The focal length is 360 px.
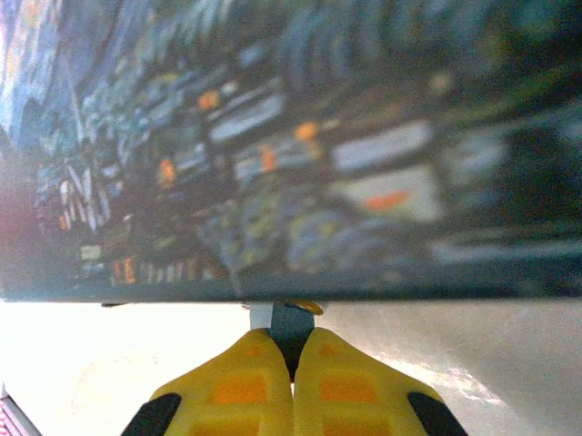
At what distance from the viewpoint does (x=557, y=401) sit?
80 mm

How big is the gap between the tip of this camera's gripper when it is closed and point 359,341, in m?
0.03

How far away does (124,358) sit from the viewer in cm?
23.8

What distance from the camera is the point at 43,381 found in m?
0.39

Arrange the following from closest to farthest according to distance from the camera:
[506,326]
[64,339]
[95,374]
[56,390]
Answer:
[506,326] → [95,374] → [64,339] → [56,390]

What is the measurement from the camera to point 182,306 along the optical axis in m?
0.18

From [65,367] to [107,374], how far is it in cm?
10.6

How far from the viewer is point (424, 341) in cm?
9.9

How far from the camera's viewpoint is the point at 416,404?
5.9 cm

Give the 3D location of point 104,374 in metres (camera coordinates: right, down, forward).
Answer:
(-0.138, 0.117, 0.267)

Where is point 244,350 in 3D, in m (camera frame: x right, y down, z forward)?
(-0.010, 0.029, 0.080)

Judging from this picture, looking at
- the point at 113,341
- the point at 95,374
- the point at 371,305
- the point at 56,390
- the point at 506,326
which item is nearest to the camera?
the point at 506,326

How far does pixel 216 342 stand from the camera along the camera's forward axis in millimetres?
164

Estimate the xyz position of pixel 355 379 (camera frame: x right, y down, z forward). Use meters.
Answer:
(0.013, 0.031, 0.069)

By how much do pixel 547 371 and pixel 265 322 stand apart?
2.58 inches

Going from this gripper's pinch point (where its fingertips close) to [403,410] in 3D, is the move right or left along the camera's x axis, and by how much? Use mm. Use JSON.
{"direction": "right", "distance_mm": 17}

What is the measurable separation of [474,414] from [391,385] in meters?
0.04

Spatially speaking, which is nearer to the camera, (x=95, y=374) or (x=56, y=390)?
(x=95, y=374)

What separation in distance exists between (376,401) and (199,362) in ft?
0.45

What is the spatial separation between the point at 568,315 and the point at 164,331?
18.1 centimetres

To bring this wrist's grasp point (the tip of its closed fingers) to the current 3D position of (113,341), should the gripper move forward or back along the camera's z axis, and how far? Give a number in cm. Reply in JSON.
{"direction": "forward", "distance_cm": 15.4}

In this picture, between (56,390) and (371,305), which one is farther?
(56,390)

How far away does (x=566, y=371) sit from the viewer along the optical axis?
78mm

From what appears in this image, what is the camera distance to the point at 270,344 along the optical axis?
0.272 feet

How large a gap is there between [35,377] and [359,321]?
46.5 cm

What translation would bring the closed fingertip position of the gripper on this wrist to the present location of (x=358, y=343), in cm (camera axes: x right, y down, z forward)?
(2.1, 0.5, 2.0)

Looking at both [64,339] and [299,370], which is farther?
[64,339]
